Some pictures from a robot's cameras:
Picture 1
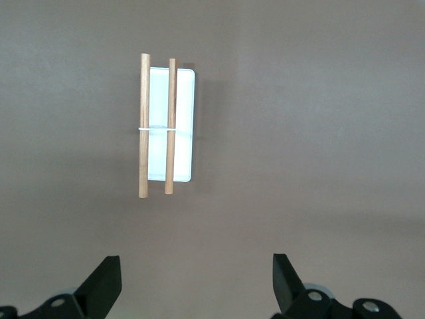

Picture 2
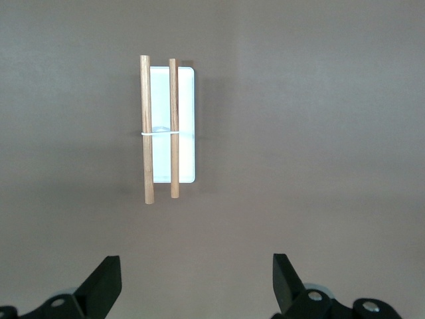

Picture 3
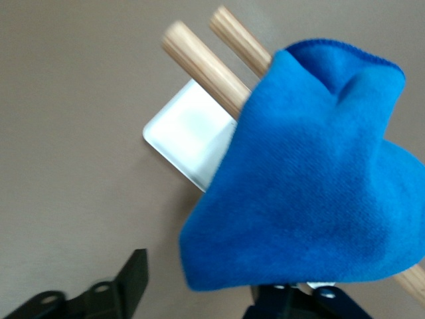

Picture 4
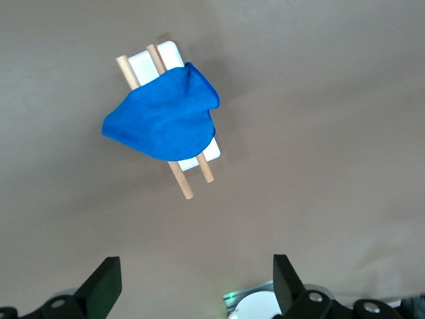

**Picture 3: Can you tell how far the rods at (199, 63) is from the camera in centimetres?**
Estimated at 11.3 centimeters.

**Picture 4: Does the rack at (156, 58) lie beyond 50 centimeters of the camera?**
no

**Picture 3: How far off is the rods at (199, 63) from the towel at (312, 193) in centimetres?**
Roughly 7.2 centimeters.

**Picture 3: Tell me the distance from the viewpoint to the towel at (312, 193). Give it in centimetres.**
It's about 9.9 centimeters away.

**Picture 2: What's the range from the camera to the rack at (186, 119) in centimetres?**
About 52.8 centimeters.

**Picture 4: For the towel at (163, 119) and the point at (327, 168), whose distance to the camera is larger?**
Probably the point at (327, 168).

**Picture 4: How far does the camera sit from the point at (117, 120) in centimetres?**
That's 36.6 centimeters.

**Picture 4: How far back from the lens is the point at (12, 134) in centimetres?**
Estimated at 49.1 centimeters.

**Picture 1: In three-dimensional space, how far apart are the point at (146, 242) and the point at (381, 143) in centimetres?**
It's about 57.6 centimeters.

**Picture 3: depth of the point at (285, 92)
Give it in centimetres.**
11.2 centimeters.

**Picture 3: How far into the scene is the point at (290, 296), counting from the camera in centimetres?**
Roughly 10.8 centimeters from the viewpoint.

